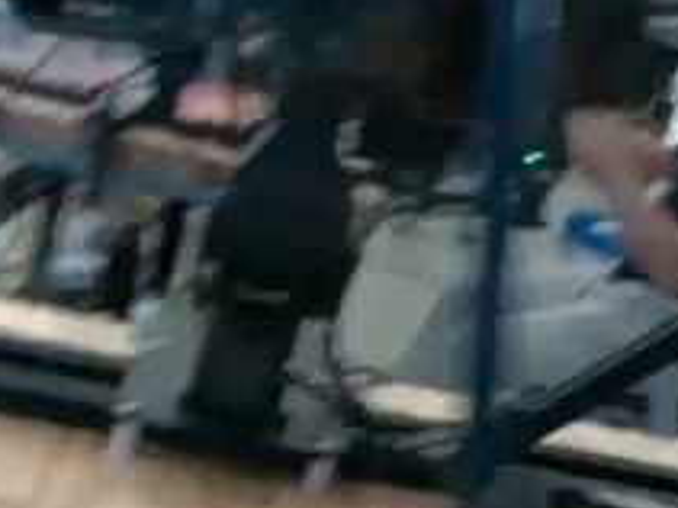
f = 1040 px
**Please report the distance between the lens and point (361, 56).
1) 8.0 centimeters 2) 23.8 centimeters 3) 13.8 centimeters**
2

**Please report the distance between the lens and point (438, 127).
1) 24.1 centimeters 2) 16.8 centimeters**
1

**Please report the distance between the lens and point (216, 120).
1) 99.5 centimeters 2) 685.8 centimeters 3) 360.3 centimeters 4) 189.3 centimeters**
4

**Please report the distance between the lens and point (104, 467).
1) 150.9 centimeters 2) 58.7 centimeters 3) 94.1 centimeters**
2

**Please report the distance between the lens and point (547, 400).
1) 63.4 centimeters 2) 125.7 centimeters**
1

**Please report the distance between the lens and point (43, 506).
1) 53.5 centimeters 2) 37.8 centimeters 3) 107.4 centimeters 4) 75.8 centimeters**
1

